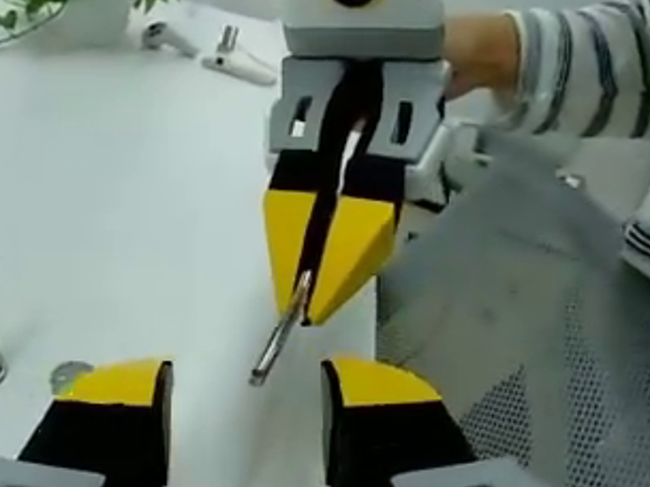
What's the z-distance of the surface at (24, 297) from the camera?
Around 0.231m.
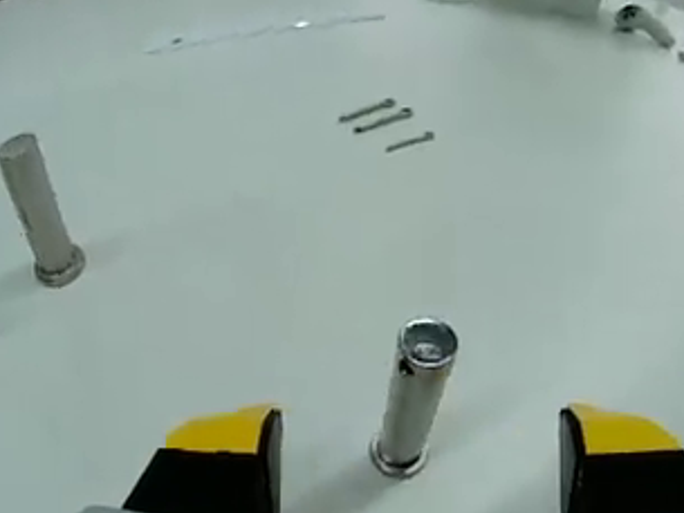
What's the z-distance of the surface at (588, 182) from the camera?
Around 0.276m.
